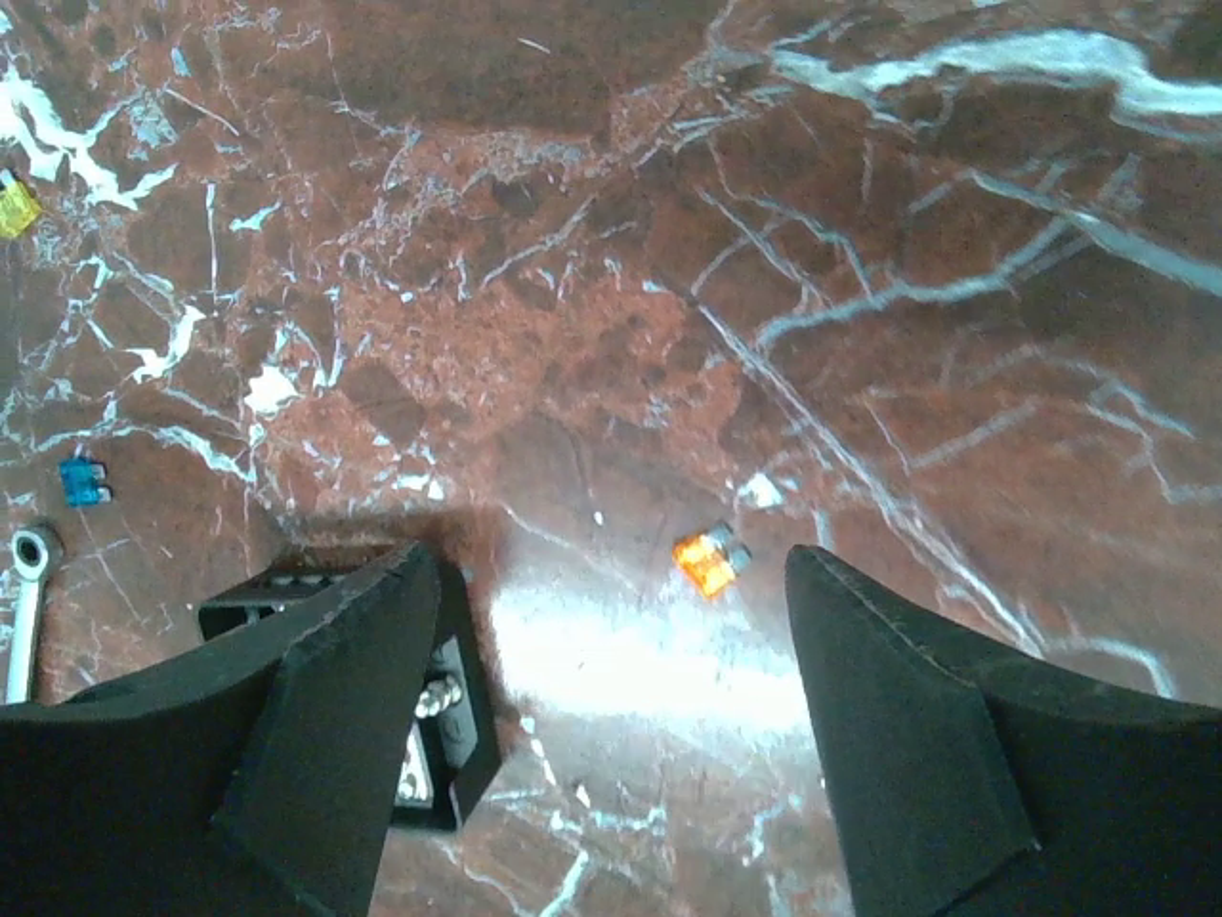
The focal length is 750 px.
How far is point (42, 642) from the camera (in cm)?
32.6
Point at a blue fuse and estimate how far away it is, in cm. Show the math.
Pixel: (83, 476)
Opposite edges: (78, 457), (90, 505)
Span in pixels = sqrt((90 - 78)^2 + (505 - 457)^2) = 49 px
Real span: about 1.9 cm
Distance from the camera = focal length * real span / span in pixels = 750 * 1.9 / 49 = 29.1 cm
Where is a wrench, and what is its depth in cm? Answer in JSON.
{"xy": [35, 545], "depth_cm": 31.0}
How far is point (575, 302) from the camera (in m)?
0.220
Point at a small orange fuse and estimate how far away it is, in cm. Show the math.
Pixel: (711, 554)
Opposite edges: (694, 535), (733, 580)
Span in pixels = sqrt((733 - 694)^2 + (580 - 535)^2) = 60 px
Real span: about 1.8 cm
Distance from the camera = focal length * real span / span in pixels = 750 * 1.8 / 60 = 22.5 cm
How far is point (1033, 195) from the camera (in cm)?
18.1
